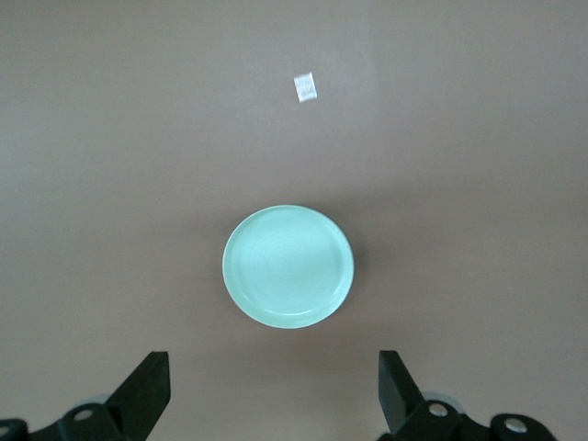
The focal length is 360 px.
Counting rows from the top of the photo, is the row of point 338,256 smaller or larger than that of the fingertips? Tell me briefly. The row number is smaller for point 338,256.
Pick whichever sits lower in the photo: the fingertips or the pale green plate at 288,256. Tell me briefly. The fingertips are lower in the photo.
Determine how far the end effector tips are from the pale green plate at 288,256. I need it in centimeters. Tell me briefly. Estimated at 35.2 centimetres.
